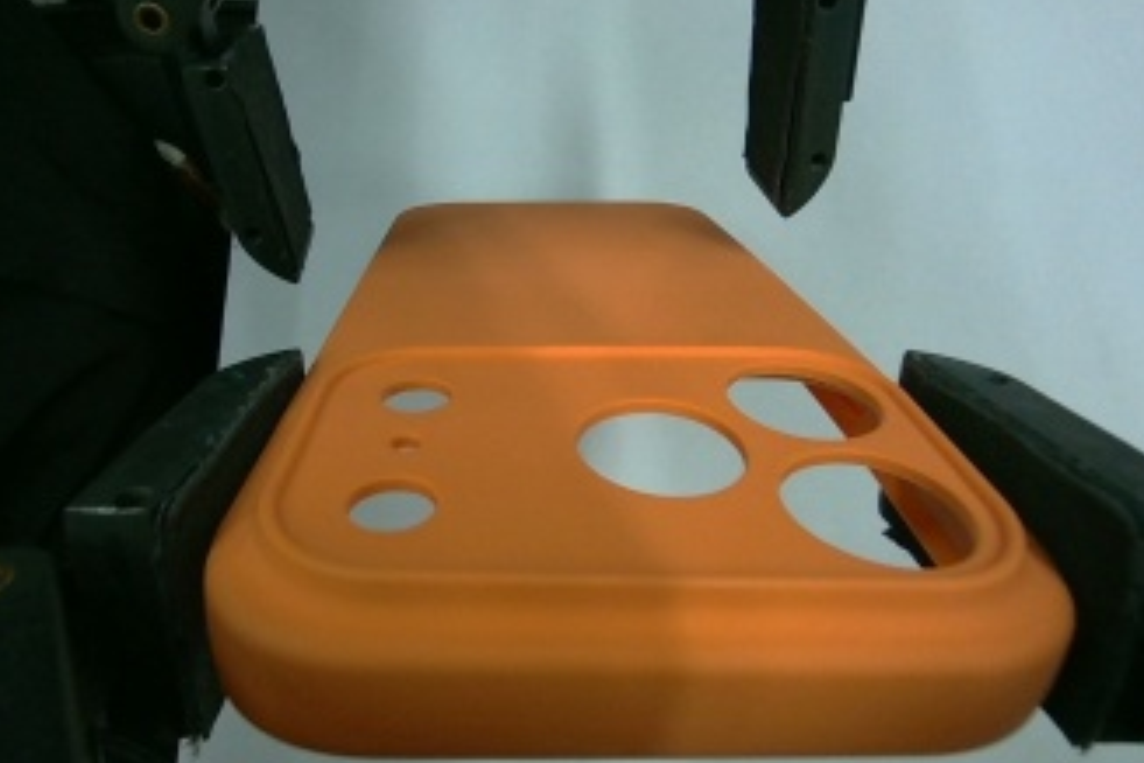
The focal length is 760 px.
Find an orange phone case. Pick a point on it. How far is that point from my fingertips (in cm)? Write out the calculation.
Where the fingertips would meet: at (590, 389), depth ≈ 11.2 cm
Orange phone case: at (565, 617), depth ≈ 5.6 cm
Forward = object depth − fingertip depth = 5.6 − 11.2 = -5.6 cm
Right of the fingertips ≈ -0.6 cm
Down from the fingertips ≈ 1.4 cm
Distance = √(forward² + right² + down²) = √((-5.6)² + (-0.6)² + 1.4²) = 5.8 cm
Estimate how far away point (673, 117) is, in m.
0.263
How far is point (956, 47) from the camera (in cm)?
27.9
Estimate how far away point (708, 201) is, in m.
0.255
